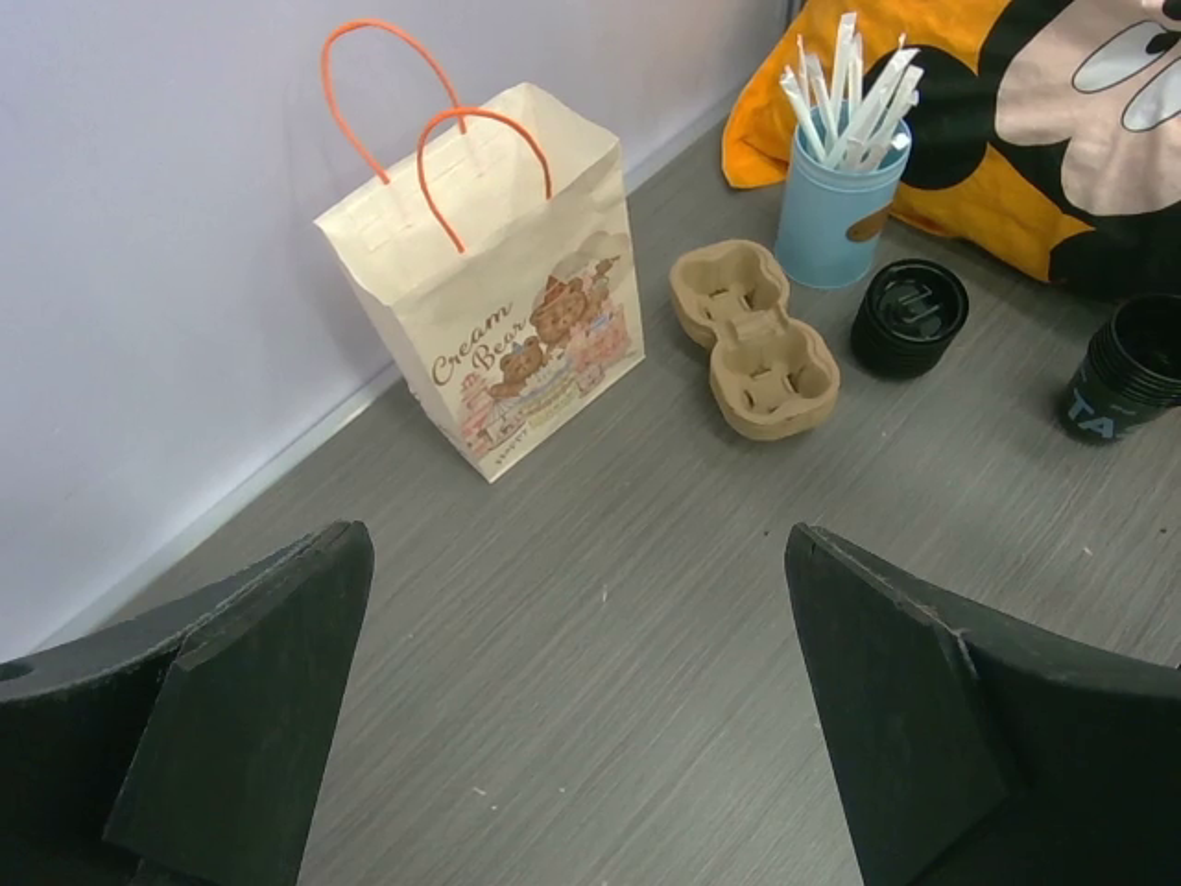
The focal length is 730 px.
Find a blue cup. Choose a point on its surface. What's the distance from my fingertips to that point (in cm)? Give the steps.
Where the fingertips would meet: at (575, 535), depth ≈ 14.9 cm
Blue cup: at (835, 211), depth ≈ 69.0 cm
Ahead = object depth − fingertip depth = 69.0 − 14.9 = 54.1 cm
Right of the fingertips ≈ 23.6 cm
Down from the fingertips ≈ -24.3 cm
Total distance = √(ahead² + right² + down²) = √(54.1² + 23.6² + (-24.3)²) = 63.8 cm
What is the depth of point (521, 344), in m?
0.607
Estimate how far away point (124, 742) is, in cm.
7.0
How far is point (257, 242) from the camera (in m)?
0.609
